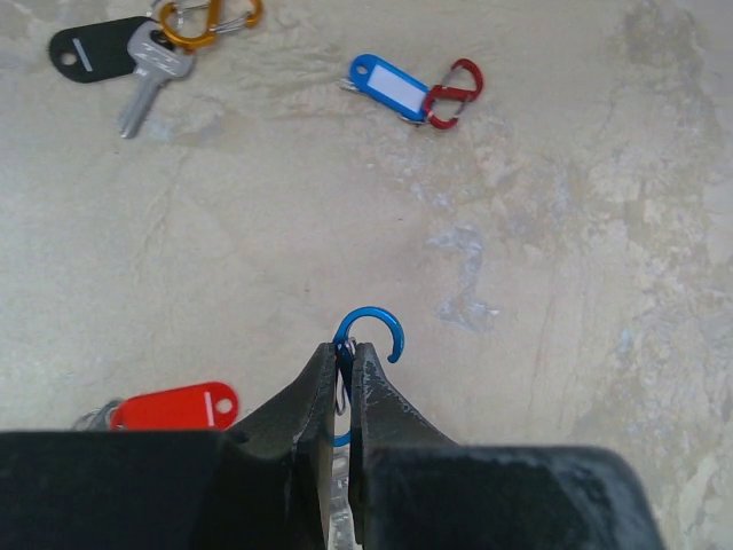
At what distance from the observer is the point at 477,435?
0.23 m

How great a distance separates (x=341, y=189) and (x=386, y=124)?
0.04m

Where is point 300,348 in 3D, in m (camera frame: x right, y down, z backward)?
(-0.033, 0.032, -0.205)

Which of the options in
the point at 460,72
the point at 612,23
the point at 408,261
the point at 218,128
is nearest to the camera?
the point at 218,128

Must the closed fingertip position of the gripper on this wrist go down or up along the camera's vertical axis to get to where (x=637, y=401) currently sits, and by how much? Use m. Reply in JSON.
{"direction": "down", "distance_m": 0.050}

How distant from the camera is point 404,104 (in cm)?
23.3

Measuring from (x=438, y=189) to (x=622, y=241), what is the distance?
132 mm

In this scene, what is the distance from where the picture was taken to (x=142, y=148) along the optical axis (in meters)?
0.19

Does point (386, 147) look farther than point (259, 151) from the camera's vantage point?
Yes

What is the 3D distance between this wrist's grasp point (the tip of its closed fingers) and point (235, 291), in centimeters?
7.5

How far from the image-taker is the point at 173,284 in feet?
0.62

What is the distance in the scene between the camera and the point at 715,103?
32.7 cm

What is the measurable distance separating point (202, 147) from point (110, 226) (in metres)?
0.05

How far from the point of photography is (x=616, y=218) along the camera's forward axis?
28.1 centimetres

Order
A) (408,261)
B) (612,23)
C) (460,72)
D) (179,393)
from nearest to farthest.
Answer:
(179,393)
(408,261)
(460,72)
(612,23)

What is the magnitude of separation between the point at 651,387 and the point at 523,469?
0.30m

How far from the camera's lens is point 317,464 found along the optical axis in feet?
0.23

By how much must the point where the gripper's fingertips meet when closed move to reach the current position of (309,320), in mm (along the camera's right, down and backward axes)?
(-21, -6, -60)

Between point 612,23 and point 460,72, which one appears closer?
point 460,72

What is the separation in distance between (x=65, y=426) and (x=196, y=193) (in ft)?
0.35

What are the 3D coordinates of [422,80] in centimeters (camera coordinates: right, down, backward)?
(2.7, -10.9, -24.3)

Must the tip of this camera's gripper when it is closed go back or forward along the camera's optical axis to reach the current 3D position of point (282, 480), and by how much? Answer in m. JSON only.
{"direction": "back", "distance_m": 0.104}

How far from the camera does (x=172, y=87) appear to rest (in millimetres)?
199

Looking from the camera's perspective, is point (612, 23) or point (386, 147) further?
point (612, 23)

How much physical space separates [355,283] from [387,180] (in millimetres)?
57

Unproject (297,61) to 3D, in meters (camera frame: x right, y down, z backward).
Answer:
(-0.037, -0.108, -0.220)

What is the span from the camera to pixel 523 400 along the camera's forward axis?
242 mm
